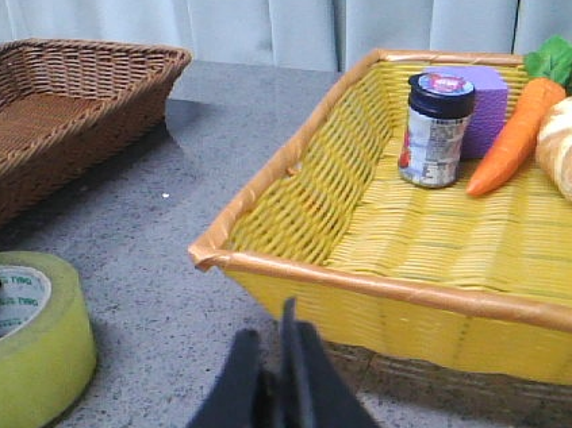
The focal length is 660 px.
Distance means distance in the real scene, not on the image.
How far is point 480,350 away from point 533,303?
0.131 feet

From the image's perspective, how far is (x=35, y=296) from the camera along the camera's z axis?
14.90 inches

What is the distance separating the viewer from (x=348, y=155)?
0.52 m

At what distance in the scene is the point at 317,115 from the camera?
51.7cm

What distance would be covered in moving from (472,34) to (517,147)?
0.26 meters

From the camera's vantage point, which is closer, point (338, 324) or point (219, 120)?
point (338, 324)

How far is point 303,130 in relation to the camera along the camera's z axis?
495 millimetres

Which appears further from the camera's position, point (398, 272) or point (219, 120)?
point (219, 120)

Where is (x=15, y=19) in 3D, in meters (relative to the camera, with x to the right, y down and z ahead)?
(-0.404, -0.291, 0.981)

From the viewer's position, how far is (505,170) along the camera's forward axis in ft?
1.69

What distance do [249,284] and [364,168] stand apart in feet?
0.76

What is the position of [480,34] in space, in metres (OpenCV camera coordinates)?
(0.211, -0.195, 0.728)

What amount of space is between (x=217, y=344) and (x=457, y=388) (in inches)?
5.29

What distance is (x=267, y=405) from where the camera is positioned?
3.64 inches

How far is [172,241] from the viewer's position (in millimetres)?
487

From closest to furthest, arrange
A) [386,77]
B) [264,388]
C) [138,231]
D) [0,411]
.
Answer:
[264,388], [0,411], [138,231], [386,77]

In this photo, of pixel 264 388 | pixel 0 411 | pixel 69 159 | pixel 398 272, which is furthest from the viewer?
pixel 69 159

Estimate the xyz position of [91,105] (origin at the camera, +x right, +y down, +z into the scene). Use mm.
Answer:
(-210, -117, 710)

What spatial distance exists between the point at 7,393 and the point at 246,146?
359mm

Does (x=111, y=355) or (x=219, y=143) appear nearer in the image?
(x=111, y=355)

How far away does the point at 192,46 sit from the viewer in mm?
882

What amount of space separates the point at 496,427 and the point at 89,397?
0.21 meters

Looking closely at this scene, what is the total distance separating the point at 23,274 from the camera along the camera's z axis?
1.229 ft
